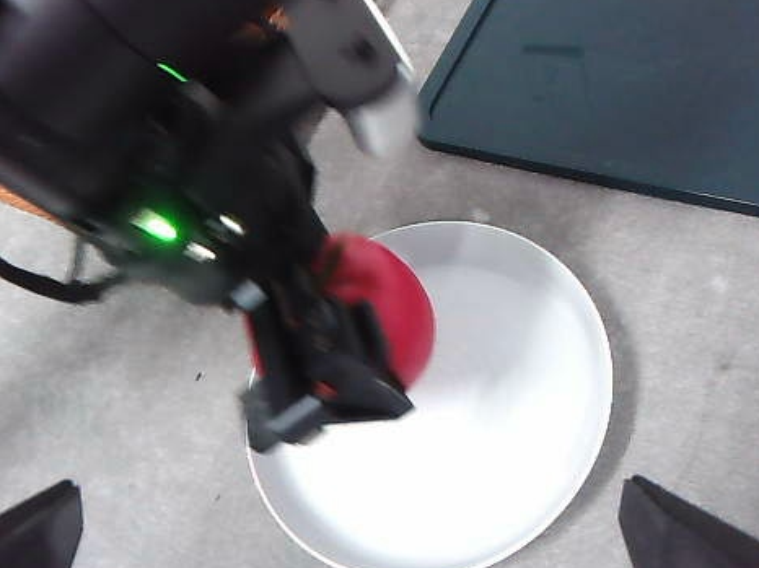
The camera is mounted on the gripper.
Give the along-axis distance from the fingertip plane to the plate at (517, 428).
196 millimeters
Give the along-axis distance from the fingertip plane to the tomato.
166 millimeters
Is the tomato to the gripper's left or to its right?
right
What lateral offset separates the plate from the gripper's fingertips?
77 millimeters to the right
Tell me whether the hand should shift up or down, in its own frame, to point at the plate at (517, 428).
down
